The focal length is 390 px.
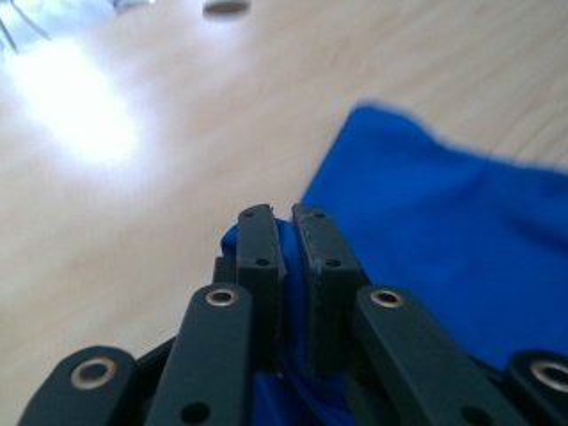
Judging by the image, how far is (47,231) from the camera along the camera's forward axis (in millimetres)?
202

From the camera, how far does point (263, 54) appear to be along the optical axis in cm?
31.7

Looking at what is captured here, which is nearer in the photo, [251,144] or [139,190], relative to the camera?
[139,190]

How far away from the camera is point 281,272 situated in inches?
3.21

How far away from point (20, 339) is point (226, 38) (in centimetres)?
28.4

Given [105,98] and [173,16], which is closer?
[105,98]

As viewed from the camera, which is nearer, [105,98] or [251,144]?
[251,144]

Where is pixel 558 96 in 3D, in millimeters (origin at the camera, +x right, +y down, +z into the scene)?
(181, -77, 273)

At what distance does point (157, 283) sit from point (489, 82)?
26.2cm

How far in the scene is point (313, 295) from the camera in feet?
0.258

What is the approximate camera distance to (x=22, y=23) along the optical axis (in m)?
1.346

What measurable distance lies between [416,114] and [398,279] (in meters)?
0.126

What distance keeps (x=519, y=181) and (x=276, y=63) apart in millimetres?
191

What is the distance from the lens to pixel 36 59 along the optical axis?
0.326m

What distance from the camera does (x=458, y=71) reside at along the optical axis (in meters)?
0.294

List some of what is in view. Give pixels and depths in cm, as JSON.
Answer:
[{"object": "blue cloth", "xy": [483, 258], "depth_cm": 19.3}]

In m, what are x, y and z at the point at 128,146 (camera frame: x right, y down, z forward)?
(-0.103, -0.044, 0.246)

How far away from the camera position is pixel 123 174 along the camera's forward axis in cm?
23.0
